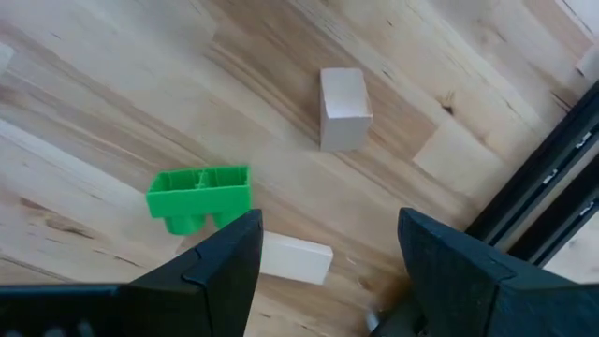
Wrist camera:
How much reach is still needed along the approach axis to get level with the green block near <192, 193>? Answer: 7.4 centimetres
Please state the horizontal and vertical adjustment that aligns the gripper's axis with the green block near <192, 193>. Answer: 8.0 centimetres to the left, 2.3 centimetres down
